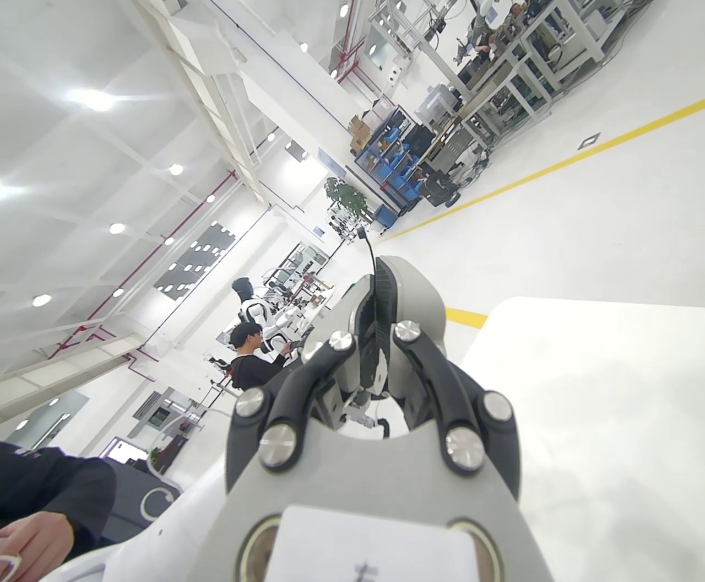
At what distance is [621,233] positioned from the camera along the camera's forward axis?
47.09 inches

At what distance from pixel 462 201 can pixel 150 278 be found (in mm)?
7507

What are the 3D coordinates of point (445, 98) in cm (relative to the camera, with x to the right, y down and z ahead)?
(108.0, -259.2, 365.1)

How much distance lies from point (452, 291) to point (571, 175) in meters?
1.20

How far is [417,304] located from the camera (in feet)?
0.34

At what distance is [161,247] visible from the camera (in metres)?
6.31

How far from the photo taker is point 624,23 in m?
2.70

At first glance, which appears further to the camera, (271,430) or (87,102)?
(87,102)

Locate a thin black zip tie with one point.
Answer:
(361, 233)

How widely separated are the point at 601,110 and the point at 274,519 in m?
3.08

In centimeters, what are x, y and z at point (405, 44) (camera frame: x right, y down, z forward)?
(43.1, -309.8, 334.7)

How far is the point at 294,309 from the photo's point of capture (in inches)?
100.24

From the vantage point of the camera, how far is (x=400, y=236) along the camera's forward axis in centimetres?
455.1

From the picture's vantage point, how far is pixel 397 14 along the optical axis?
3.20m

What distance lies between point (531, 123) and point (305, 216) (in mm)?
5544

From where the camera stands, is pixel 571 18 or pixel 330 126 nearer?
pixel 571 18

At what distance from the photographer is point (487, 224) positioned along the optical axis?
2.30 metres

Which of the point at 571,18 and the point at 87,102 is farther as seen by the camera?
the point at 87,102
